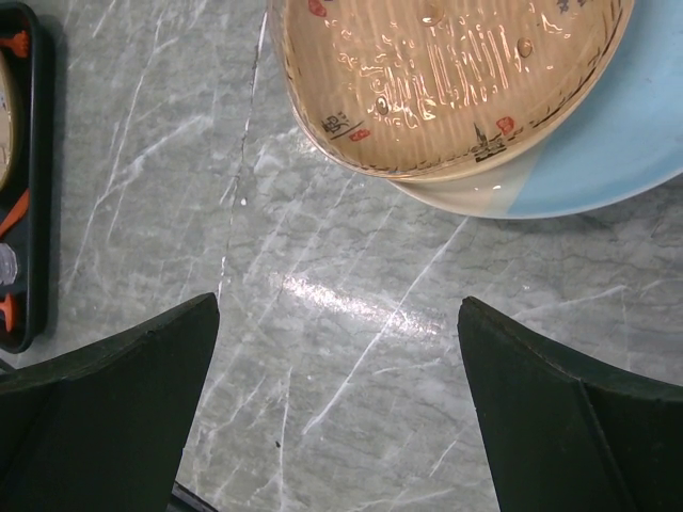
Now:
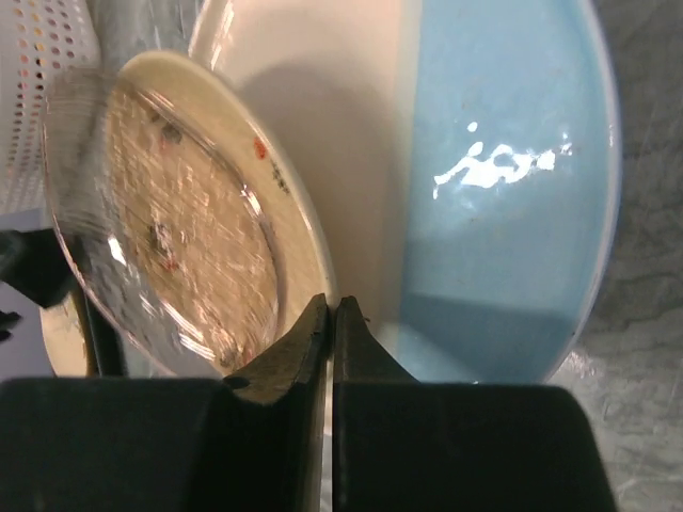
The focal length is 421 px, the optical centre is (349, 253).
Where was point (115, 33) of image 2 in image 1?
out of view
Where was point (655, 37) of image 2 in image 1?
out of view
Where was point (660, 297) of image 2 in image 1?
out of view
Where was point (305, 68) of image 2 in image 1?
out of view
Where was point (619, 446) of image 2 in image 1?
[656, 256]
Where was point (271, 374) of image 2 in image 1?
on the gripper
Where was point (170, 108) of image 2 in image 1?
out of view
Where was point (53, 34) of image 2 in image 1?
out of view
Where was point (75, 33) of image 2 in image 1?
out of view
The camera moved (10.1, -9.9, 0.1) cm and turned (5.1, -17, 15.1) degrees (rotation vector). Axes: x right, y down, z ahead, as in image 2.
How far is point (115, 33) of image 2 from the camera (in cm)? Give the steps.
Match in image 1: out of view, so can't triangulate
Estimated depth ≈ 37.8 cm
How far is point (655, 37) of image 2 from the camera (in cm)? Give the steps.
Match in image 1: out of view, so can't triangulate
Estimated depth ≈ 12.8 cm
